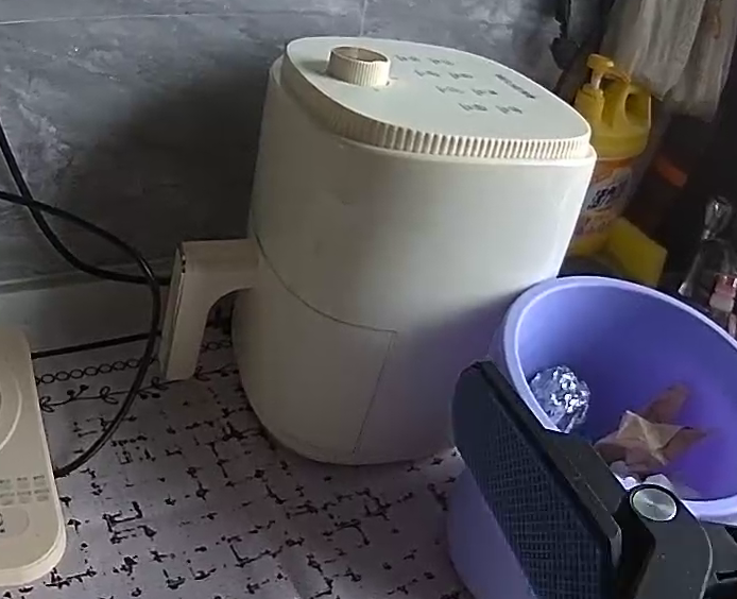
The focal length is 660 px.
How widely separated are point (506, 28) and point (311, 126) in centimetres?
36.1

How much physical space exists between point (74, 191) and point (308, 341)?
218 mm

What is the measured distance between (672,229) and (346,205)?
655 millimetres

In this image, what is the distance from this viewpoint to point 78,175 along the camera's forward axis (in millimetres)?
449

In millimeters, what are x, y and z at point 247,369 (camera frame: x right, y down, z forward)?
(-87, 52, 475)

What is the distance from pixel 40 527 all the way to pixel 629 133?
0.698 metres

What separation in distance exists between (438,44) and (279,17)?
6.79 inches

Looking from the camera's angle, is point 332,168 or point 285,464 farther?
point 285,464

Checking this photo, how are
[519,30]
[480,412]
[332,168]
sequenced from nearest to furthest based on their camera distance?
[480,412], [332,168], [519,30]

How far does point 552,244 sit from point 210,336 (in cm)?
30.2

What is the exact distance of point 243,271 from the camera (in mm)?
437

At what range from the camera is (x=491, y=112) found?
14.98 inches

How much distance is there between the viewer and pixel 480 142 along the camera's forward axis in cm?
33.8

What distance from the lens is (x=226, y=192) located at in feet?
1.762

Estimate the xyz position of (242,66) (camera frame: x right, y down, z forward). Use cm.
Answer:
(-9.4, -18.0, 47.6)

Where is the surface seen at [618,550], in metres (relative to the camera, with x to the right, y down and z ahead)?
(0.036, 0.034, 0.080)

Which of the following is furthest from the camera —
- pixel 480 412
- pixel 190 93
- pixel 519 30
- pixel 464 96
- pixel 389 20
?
pixel 519 30

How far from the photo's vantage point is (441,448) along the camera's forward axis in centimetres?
49.1

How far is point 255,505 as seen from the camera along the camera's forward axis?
0.429 metres

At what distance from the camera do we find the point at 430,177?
0.334 metres

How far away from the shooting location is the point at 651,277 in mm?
757

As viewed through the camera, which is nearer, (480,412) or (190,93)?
(480,412)

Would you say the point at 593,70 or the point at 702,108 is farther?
the point at 702,108
